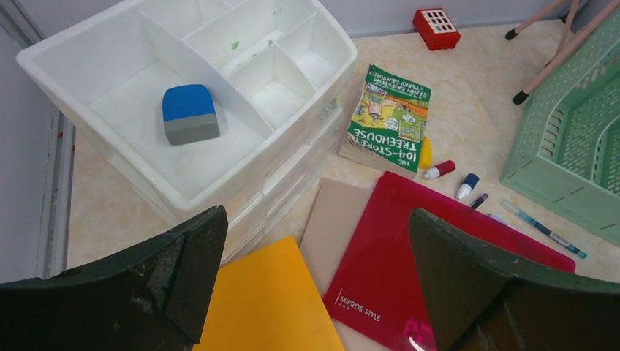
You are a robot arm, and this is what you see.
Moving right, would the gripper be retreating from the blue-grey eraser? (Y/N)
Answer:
Y
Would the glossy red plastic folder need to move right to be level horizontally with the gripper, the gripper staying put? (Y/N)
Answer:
N
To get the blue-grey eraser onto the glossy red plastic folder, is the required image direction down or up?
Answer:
down
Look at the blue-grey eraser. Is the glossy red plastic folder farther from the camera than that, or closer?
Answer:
farther
